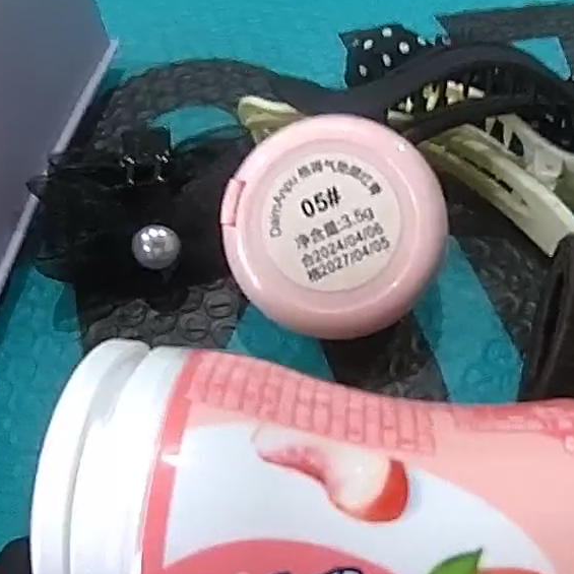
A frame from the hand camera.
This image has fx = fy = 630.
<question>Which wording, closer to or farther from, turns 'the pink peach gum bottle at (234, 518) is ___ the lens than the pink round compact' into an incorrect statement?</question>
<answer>farther from</answer>
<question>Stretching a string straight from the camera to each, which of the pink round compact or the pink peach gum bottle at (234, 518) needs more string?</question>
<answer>the pink round compact</answer>
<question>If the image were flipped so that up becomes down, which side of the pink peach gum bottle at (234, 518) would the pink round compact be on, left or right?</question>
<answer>right</answer>
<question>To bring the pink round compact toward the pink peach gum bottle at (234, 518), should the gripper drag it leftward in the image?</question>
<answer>yes</answer>
